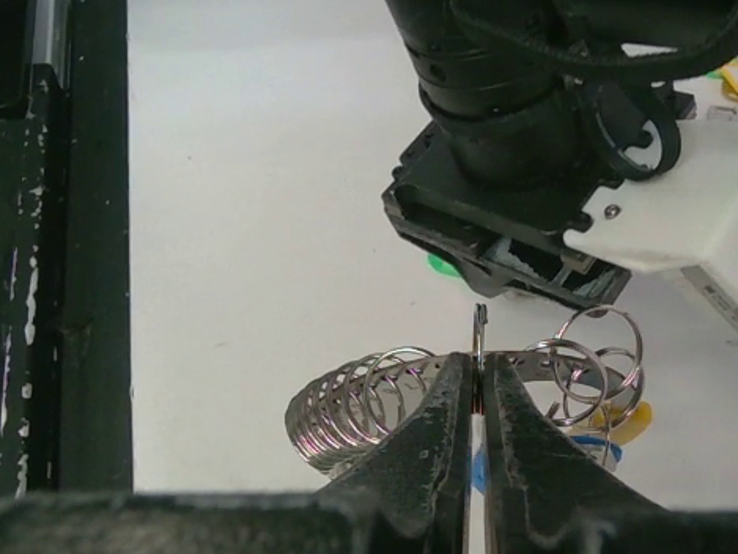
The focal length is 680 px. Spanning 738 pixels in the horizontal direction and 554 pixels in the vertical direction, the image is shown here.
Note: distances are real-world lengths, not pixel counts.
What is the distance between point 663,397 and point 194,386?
22.9 centimetres

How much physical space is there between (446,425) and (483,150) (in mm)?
130

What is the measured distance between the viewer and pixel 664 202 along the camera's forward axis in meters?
0.190

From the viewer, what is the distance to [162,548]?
34 mm

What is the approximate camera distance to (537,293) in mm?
238

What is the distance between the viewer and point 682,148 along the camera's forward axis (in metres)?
0.195

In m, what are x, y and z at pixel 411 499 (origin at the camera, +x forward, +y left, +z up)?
(0.075, -0.005, -0.025)

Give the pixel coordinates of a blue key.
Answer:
(597, 449)

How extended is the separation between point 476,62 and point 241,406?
0.659 feet

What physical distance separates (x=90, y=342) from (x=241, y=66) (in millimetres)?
192

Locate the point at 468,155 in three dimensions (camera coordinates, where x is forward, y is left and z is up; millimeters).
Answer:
(221, -33, 40)

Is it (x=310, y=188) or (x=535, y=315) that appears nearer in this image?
(x=535, y=315)

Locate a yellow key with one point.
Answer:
[631,424]

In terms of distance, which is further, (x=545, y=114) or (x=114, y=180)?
(x=114, y=180)

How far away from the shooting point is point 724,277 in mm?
172

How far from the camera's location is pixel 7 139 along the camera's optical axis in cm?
39.8

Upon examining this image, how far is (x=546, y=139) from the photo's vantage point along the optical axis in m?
0.204

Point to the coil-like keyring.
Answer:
(356, 400)

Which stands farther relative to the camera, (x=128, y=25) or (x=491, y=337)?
(x=128, y=25)

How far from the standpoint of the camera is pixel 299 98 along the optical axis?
16.79 inches
